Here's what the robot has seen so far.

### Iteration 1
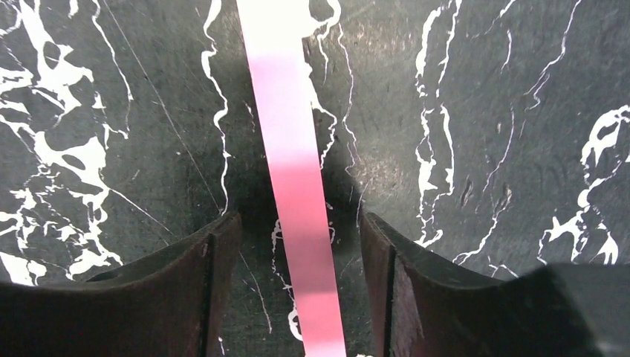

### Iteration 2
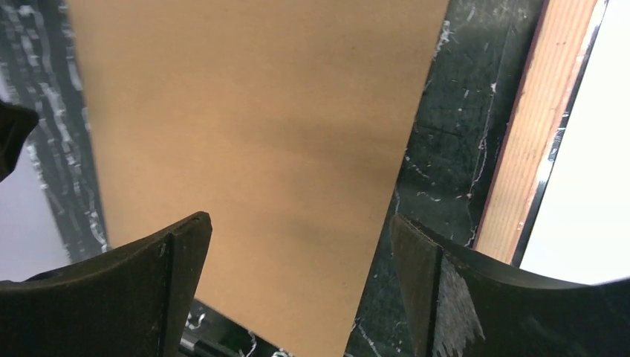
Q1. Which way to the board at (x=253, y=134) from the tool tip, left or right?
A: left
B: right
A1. A


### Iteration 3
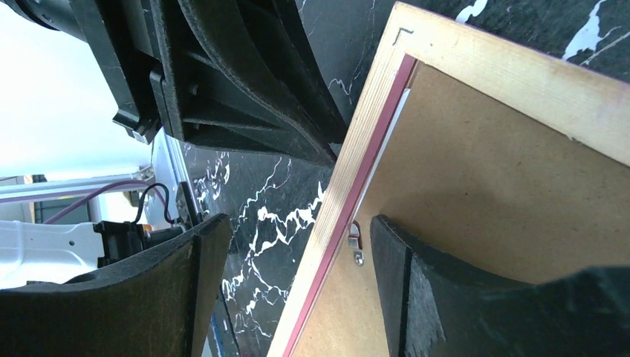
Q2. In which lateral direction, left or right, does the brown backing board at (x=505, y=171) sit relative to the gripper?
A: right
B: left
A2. A


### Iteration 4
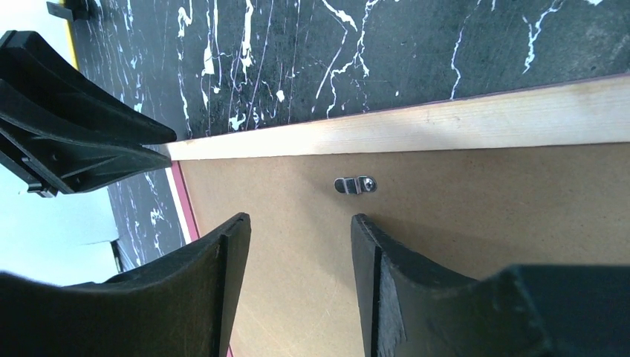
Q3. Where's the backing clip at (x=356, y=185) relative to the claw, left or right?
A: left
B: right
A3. B


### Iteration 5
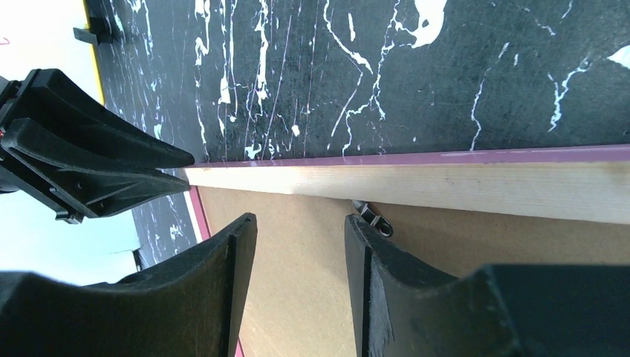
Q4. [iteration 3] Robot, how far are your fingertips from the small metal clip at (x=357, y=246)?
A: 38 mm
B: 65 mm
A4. A

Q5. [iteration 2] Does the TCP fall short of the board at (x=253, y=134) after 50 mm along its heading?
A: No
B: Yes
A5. B

